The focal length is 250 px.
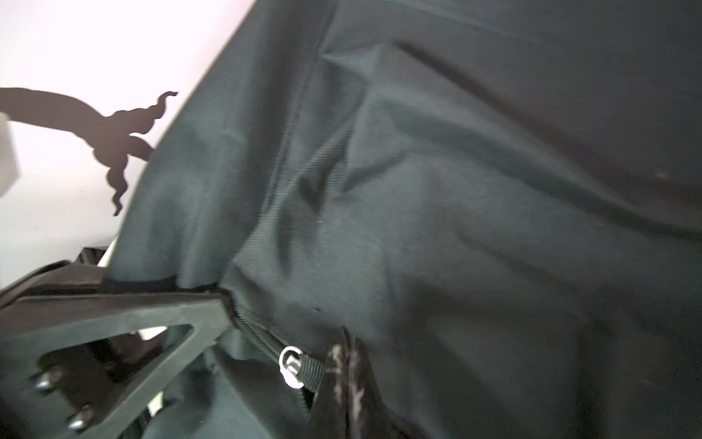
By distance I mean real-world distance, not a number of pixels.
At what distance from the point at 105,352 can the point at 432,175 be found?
0.163m

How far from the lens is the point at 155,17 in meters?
0.373

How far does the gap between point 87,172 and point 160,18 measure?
0.261m

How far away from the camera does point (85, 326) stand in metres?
0.095

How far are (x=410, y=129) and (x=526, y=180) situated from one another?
0.158 ft

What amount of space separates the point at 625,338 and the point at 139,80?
0.588 metres

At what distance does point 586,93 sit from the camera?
0.091 meters

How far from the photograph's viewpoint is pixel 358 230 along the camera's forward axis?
0.384 ft

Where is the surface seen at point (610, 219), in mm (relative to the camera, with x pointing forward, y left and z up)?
(86, -87, 0)

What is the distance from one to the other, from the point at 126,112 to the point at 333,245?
19.42 inches

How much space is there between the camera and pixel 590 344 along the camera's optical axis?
9.1 cm

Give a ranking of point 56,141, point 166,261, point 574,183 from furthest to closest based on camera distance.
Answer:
point 56,141 > point 166,261 > point 574,183

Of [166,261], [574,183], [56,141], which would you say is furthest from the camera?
[56,141]

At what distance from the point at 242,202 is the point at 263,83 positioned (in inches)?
2.14

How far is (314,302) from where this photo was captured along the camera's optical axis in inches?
4.71

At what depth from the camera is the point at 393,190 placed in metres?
0.112

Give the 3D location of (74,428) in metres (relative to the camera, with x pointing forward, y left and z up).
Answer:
(0.098, 0.108, -0.076)

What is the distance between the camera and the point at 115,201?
0.456m

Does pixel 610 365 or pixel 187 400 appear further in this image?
pixel 187 400

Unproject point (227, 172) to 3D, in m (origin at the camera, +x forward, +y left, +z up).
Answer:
(0.117, 0.058, 0.020)

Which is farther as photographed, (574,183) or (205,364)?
(205,364)

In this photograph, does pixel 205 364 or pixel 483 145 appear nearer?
pixel 483 145

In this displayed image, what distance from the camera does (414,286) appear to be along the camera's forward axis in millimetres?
111
